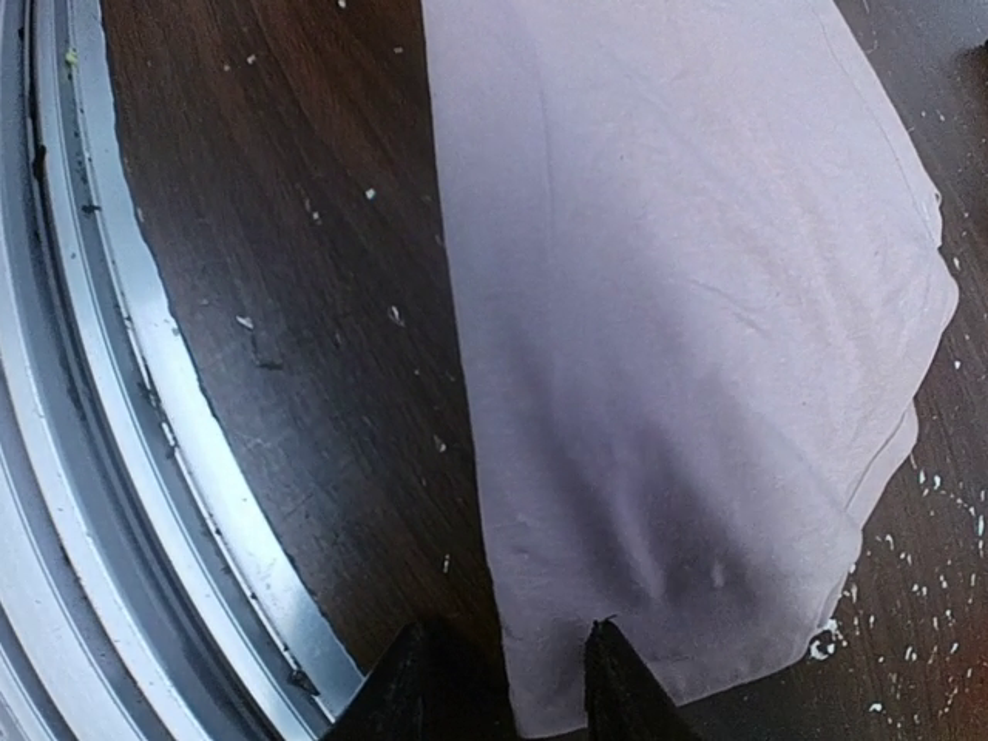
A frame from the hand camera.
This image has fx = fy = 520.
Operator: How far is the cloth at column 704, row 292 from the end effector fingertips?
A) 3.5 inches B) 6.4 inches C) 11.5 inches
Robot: A
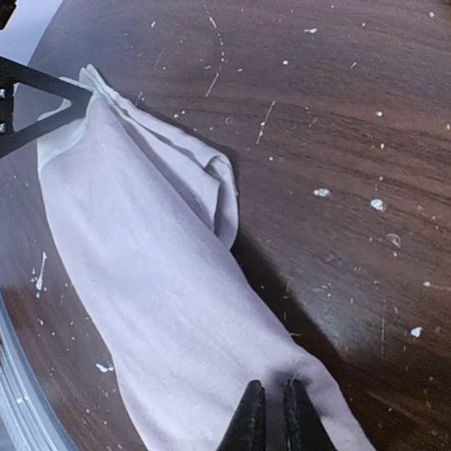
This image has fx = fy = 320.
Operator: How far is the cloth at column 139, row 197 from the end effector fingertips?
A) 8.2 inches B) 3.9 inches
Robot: B
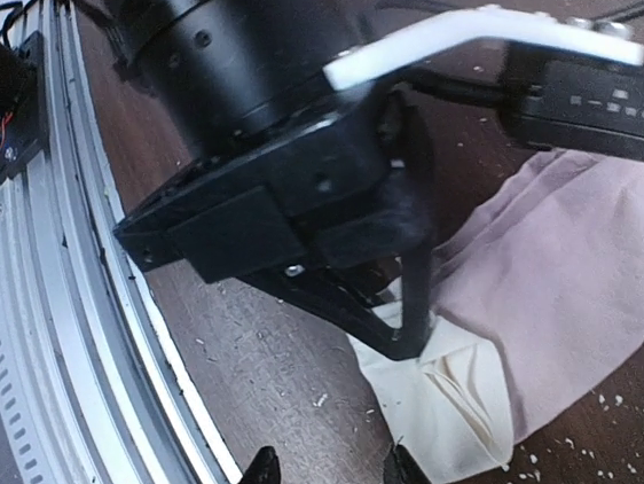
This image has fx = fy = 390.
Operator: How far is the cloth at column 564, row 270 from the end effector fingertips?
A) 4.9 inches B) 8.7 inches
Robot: A
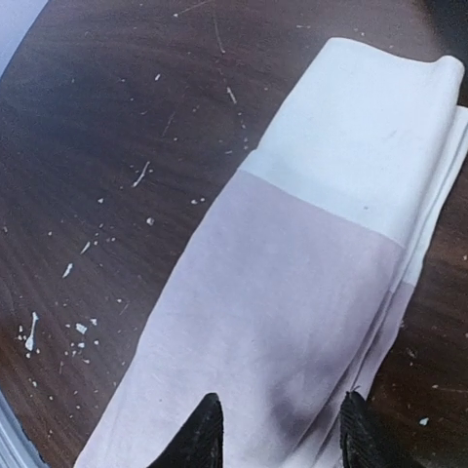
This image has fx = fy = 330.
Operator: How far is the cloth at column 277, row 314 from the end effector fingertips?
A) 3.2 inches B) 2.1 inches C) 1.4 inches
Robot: C
